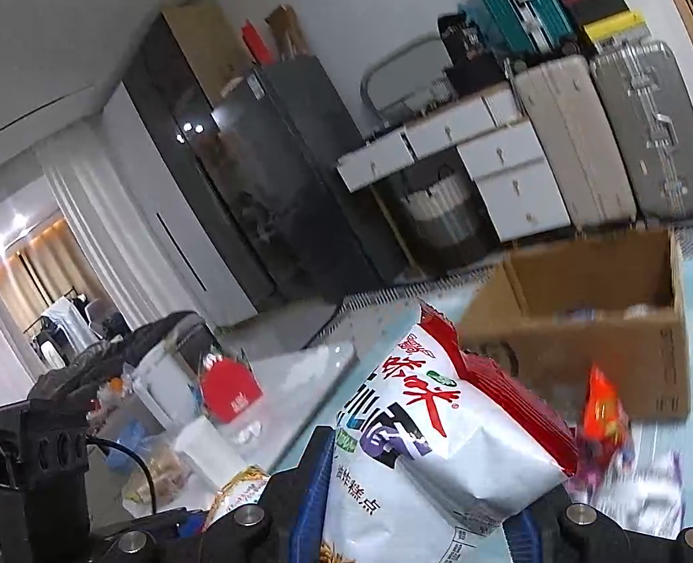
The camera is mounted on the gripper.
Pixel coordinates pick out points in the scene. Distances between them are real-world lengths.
Measure the point at x=243, y=254 to the point at x=323, y=302, straight line. Roughly is fine. Spell it out.

Eighty-eight centimetres.

Work out how far the point at x=243, y=254 is from the camera's viewpoint. Roughly is fine. Spell it out.

Three hundred thirty-nine centimetres.

Can you measure the point at x=210, y=417 to the point at x=556, y=534? Roughly is fine. Spell it out.

One hundred five centimetres.

What's the spatial distance between the point at x=424, y=241 and the point at x=632, y=121? Roughly is fine. Spell it out.

One hundred thirty-four centimetres.

The point at x=210, y=417 nearer to the lens than the point at x=632, y=121?

Yes.

Where along the depth axis is the point at x=556, y=534, counting from the camera? Roughly is fine. Spell it out.

Six centimetres.

Which of the two, the point at x=323, y=302 or the point at x=424, y=241, is further from the camera?

The point at x=323, y=302.

From where this photo was taken, how far away is the point at x=277, y=243? Roughly is fine. Spell it out.

Three hundred eight centimetres.

